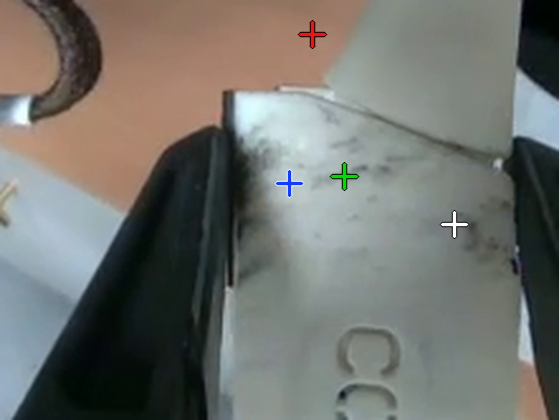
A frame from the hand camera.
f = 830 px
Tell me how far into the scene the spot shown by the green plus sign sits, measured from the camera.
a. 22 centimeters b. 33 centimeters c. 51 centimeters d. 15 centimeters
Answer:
d
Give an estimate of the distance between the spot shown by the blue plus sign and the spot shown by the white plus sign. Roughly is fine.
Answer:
3 centimeters
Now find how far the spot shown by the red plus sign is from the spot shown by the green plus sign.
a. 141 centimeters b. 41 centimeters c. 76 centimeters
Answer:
b
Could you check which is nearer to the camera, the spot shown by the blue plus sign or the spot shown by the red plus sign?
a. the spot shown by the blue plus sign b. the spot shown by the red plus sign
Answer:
a
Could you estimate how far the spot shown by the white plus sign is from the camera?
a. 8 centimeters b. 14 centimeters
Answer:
b
